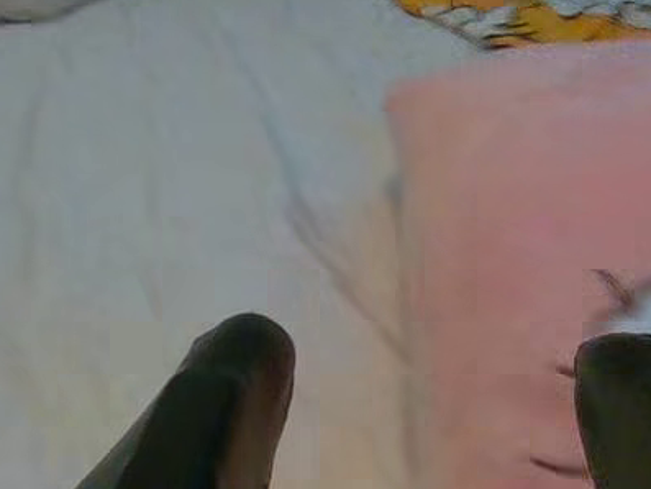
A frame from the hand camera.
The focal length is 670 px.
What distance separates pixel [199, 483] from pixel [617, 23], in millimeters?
About 809mm, straight-line.

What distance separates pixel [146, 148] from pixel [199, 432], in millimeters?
About 525mm, straight-line.

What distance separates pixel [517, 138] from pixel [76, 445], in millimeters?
About 239mm, straight-line.

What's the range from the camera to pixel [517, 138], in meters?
That's 0.272m.

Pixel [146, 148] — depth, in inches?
It's roughly 22.3in from the lens.

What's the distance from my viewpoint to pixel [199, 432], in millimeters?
Estimated at 68mm.

